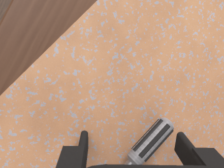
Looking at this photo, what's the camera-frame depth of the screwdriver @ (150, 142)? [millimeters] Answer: 178 mm from the camera.
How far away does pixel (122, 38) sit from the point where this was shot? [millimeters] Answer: 178 mm or so.
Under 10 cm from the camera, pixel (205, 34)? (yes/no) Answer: no
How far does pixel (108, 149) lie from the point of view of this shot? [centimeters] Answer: Around 18.2 cm.
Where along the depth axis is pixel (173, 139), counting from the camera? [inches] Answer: Depth: 8.2 in.
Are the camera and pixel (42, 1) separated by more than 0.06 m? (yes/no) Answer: yes
